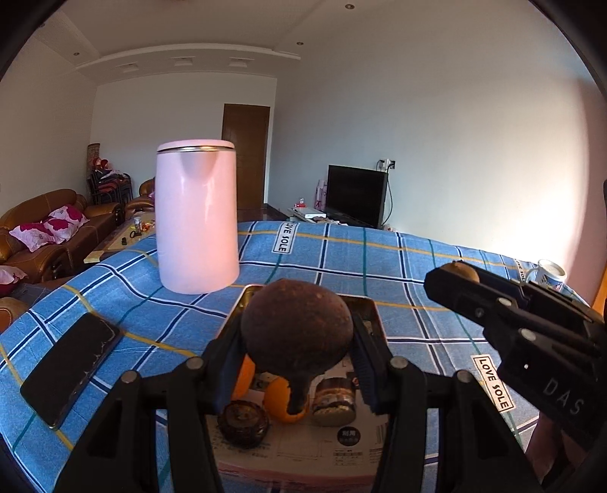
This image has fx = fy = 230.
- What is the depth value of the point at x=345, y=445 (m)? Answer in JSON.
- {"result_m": 0.133}
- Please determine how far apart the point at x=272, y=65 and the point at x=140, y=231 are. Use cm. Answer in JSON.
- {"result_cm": 352.0}
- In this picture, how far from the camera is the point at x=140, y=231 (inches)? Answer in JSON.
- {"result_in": 57.6}
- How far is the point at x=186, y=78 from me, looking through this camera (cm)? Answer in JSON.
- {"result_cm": 279.7}
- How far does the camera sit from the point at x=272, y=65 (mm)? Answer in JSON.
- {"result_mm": 2927}
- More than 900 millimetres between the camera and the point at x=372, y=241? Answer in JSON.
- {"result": false}
